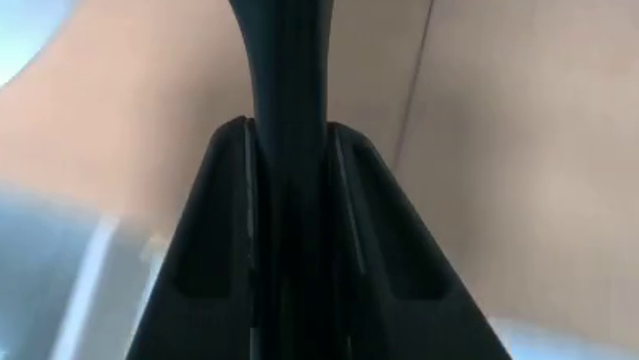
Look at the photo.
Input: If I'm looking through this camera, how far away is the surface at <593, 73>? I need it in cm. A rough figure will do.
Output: 20 cm
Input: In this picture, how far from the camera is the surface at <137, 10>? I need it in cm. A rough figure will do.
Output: 20 cm
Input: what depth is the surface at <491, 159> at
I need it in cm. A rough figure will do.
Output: 19 cm
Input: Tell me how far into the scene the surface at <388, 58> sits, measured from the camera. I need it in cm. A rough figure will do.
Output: 20 cm
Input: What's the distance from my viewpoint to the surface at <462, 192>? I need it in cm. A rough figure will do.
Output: 19 cm
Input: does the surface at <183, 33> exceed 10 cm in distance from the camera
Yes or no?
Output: Yes
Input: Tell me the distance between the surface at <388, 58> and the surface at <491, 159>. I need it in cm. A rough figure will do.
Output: 5 cm
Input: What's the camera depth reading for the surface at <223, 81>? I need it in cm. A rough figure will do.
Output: 20 cm
